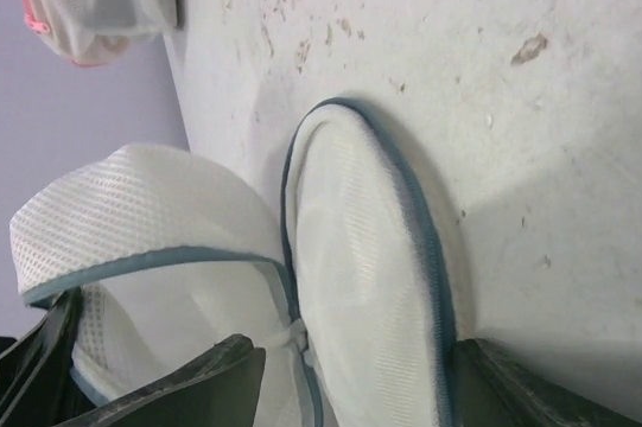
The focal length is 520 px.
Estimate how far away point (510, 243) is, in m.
0.127
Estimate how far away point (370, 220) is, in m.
0.170
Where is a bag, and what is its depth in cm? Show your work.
Position in the image: (89, 27)
Edge pixels: (35, 32), (164, 32)
Apparent span = 164 - 35 = 129 px
True span ~ 11.8 cm
Depth = focal length * true span / apparent span = 520 * 11.8 / 129 = 47.6 cm
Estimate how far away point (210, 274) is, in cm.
26.1
